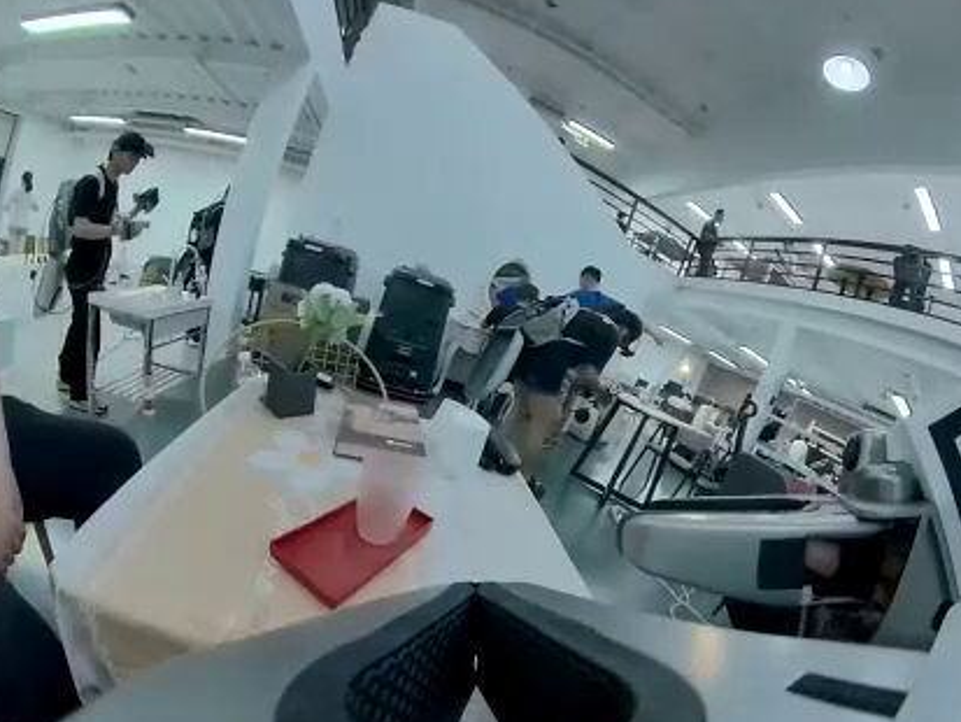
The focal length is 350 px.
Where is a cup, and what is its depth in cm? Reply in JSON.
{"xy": [387, 480], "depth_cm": 39.8}
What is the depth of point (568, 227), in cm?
357.7
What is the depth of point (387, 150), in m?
2.738
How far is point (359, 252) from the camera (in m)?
2.984
